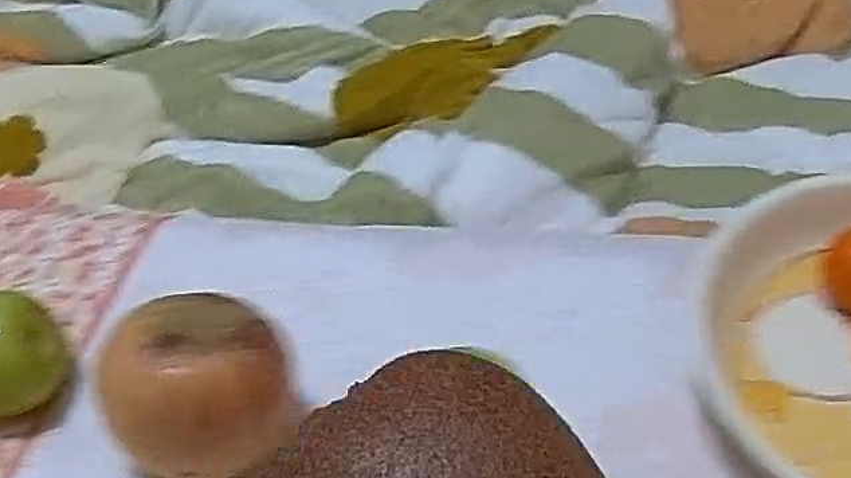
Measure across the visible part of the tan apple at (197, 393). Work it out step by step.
Real size ≈ 7.0 cm
Edge pixels: (114, 442), (283, 343)
Size in the image = sqrt((283 - 114)^2 + (442 - 343)^2) = 196 px
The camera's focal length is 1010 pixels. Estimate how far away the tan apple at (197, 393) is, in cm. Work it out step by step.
Distance = focal length * real size / size in the image = 1010 * 7.0 / 196 = 36.1 cm
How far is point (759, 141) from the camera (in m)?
0.82
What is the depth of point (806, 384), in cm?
37.4
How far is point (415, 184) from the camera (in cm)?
72.3
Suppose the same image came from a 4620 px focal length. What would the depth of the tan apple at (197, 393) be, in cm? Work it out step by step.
Distance = focal length * real size / size in the image = 4620 * 7.0 / 196 = 165.0 cm
